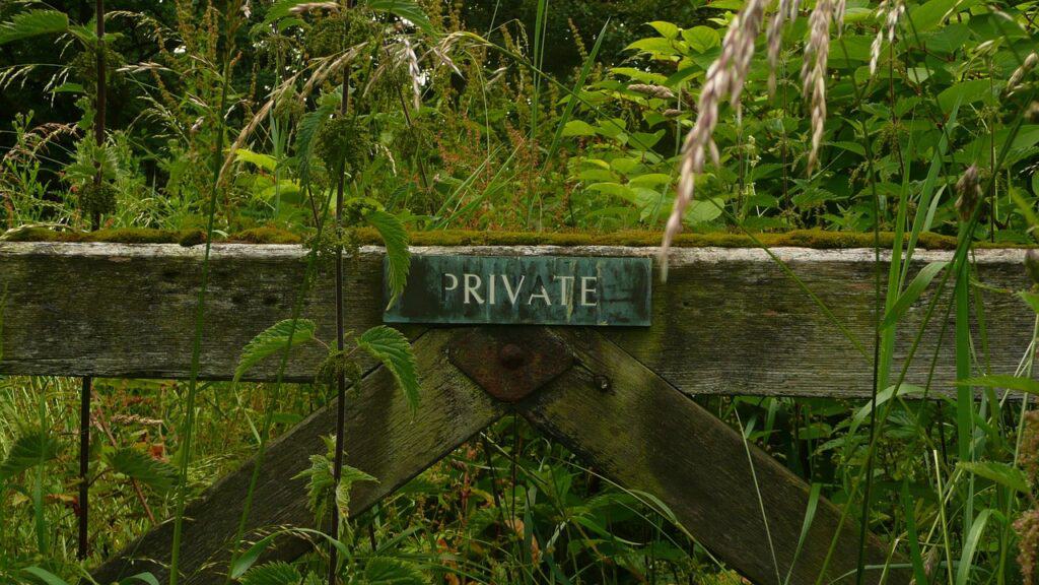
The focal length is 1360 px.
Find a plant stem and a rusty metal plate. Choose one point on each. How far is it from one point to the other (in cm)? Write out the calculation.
Plant stem: at (341, 347), depth: about 114.8 cm
Rusty metal plate: at (510, 360), depth: about 131.9 cm
Offset across the image: about 14.3 cm
Depth offset = 131.9 - 114.8 = 17.1 cm
Straight-line distance = sqrt(offset across the image^2 + depth offset^2) = sqrt(14.3^2 + 17.1^2) = 22.3 cm
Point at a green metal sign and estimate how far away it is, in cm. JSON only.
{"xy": [525, 290], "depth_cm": 131.9}
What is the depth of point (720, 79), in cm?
77.5
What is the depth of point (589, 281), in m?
1.321
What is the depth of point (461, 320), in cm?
132.1
